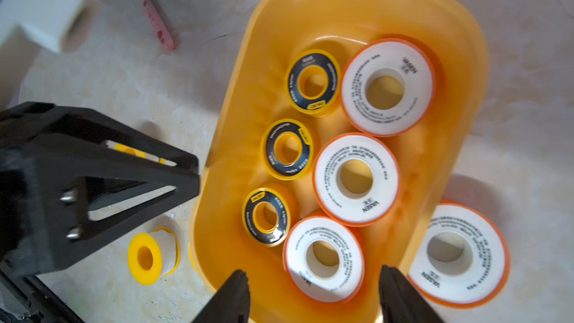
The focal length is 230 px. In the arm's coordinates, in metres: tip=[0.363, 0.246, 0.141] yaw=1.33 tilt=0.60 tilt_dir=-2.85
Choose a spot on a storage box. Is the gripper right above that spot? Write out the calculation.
Storage box: pixel (331, 9)
Going straight down, the gripper lands at: (355, 224)
Gap right in the image ≈ -0.018 m
Gap up in the image ≈ 0.165 m
Image right, in the arm's axes = (cos(yaw), sin(yaw)) = (cos(1.33), sin(1.33)) = (0.238, 0.971)
Image up, in the arm's axes = (-sin(yaw), cos(yaw)) = (-0.971, 0.238)
Move = gap right × image right + gap up × image up = -0.018 × (0.238, 0.971) + 0.165 × (-0.971, 0.238) = (-0.164, 0.022) m
Target = tip + move = (0.363, 0.246) + (-0.164, 0.022) = (0.199, 0.268) m
Distance to move = √((-0.164)² + 0.022²) = 0.165 m
Lined up (within 0.02 m)? 0.165 ≥ 0.02, so no
